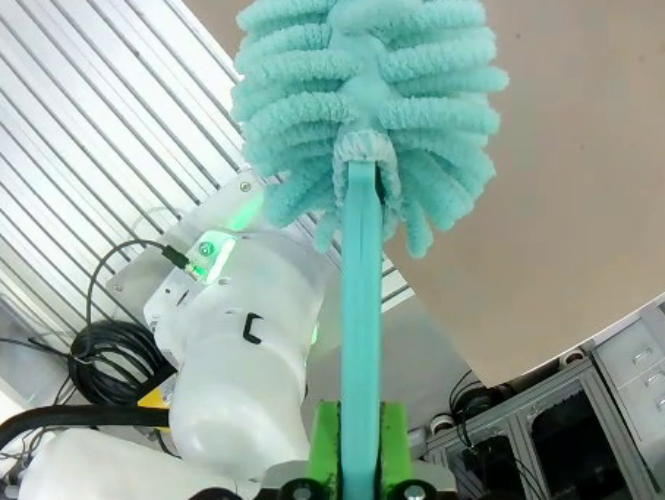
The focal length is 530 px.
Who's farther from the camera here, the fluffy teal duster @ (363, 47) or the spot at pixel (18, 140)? The spot at pixel (18, 140)
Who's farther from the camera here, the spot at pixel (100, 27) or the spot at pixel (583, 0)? The spot at pixel (100, 27)
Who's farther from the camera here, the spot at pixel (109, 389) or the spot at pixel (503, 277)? The spot at pixel (109, 389)
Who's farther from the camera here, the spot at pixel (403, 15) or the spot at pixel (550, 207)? The spot at pixel (550, 207)
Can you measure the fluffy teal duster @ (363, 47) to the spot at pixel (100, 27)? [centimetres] 40.8cm
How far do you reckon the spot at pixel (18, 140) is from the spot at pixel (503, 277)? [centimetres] 48.0cm
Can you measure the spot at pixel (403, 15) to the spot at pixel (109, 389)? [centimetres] 54.8cm
